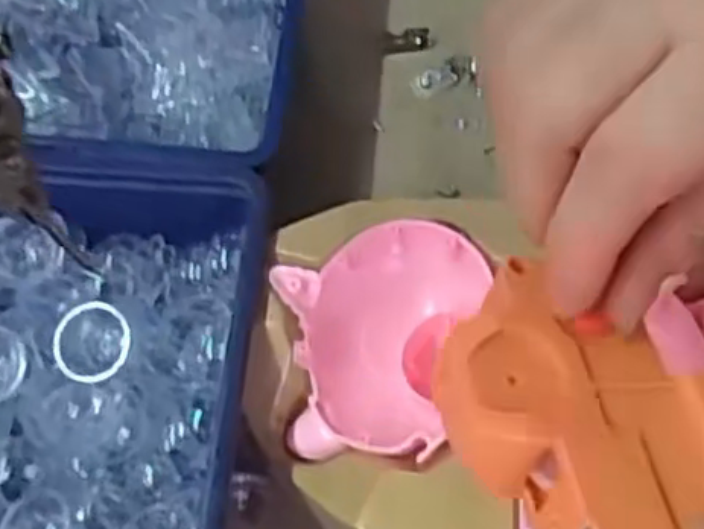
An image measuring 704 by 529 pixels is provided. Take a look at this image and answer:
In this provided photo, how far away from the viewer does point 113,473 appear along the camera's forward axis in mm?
316

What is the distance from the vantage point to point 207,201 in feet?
1.044

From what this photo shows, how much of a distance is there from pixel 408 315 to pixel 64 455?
11.7 cm

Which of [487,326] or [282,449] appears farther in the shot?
[282,449]

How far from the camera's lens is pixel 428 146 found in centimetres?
39.6

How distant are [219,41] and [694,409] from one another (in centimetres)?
24.1

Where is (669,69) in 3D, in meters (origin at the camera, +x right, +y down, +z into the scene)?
(0.061, -0.037, 0.169)

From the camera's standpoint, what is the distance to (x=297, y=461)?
1.011 feet

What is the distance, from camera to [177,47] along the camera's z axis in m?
0.367

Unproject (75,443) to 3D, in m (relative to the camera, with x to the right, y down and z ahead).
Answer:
(-0.086, 0.055, 0.316)

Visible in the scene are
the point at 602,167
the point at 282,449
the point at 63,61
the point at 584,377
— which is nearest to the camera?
the point at 602,167

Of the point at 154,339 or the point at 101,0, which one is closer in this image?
the point at 154,339

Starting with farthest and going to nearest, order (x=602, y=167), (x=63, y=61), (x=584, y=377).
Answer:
(x=63, y=61), (x=584, y=377), (x=602, y=167)

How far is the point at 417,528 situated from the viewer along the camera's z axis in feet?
0.888

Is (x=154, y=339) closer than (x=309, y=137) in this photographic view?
Yes

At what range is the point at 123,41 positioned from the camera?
36.9 cm

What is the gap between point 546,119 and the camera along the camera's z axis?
0.590ft

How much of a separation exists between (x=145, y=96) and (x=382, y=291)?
124 mm

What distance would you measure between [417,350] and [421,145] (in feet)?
0.396

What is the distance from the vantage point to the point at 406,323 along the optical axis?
321 millimetres

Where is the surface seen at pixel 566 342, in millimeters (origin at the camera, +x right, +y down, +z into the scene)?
(46, 17, 200)

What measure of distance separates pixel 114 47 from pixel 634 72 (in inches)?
9.79

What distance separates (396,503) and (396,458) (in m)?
0.013
